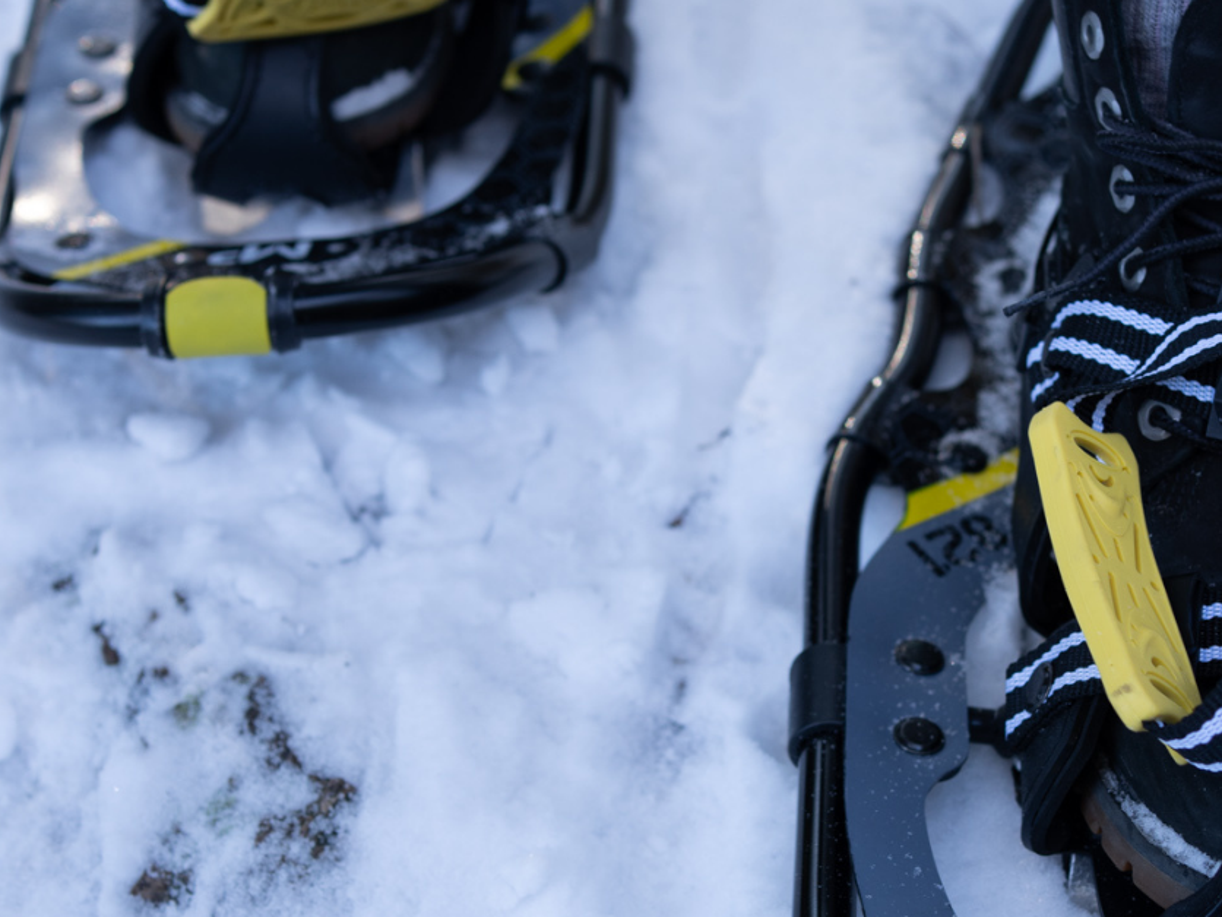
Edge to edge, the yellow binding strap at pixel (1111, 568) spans 0.8 inches.
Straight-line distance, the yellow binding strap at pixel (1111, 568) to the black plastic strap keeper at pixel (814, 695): 4.0 inches.
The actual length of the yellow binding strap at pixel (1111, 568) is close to 3.5 inches.
